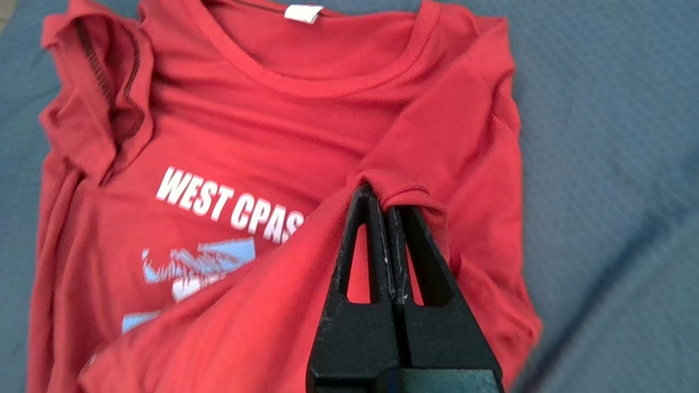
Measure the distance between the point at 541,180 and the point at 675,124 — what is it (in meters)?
0.09

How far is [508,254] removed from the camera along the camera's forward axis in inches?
9.05

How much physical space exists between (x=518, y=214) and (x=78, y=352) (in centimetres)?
35.6

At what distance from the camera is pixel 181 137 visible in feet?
0.95

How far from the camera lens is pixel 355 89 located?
10.43 inches

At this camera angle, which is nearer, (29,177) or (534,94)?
(534,94)

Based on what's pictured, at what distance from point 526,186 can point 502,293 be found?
0.08m

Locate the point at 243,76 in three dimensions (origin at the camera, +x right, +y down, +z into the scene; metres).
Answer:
(-0.086, -0.098, 0.283)

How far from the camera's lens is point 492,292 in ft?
0.70

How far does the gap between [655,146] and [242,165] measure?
0.965 feet

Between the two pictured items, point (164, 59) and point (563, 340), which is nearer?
point (563, 340)

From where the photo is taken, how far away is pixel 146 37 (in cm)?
28.1

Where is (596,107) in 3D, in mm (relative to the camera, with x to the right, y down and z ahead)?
(173, -63, 245)

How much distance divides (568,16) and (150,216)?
35.6 centimetres

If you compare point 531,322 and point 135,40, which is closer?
point 531,322

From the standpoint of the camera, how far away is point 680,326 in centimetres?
21.9

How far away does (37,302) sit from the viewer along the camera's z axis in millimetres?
296

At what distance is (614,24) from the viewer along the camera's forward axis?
0.25 meters

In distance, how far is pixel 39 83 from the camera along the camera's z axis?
0.35 metres

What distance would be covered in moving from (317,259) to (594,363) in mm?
201

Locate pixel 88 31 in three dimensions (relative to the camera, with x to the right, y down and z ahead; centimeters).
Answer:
(-20.1, -12.7, 26.7)
